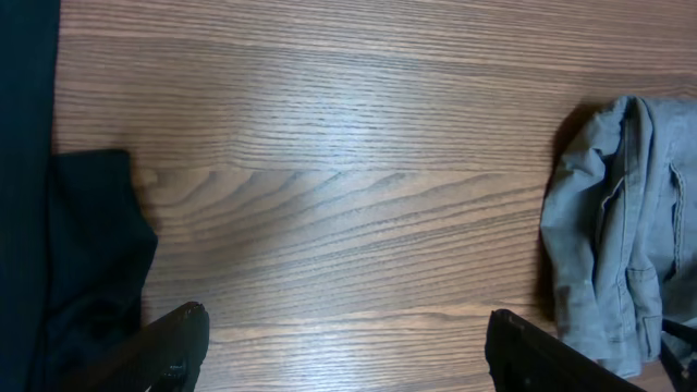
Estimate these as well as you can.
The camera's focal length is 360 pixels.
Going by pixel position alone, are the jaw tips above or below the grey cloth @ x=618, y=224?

below

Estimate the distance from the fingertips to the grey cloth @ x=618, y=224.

0.305 m

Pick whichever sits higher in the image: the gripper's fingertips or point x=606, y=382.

the gripper's fingertips

